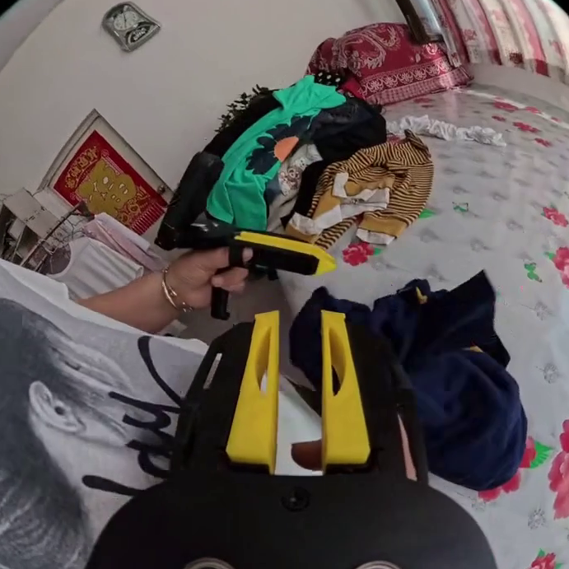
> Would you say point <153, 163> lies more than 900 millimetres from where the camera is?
yes
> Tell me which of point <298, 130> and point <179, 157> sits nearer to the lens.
point <298, 130>
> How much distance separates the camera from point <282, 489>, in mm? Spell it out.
thirty-nine millimetres
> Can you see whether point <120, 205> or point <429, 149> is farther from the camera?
point <120, 205>
